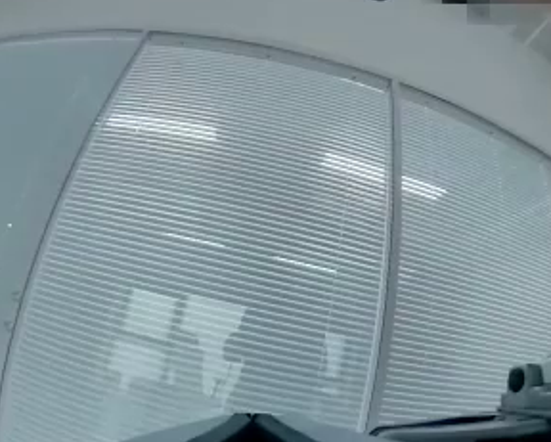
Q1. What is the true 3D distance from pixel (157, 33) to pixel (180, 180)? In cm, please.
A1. ~81.1 centimeters

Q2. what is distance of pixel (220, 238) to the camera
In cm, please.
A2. ~84.9 centimeters

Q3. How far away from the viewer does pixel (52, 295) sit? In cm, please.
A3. ~69.9 centimeters

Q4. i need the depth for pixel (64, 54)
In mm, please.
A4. ~1083 millimeters

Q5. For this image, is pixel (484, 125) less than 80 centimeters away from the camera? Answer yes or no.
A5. No

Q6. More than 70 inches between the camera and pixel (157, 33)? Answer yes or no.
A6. No

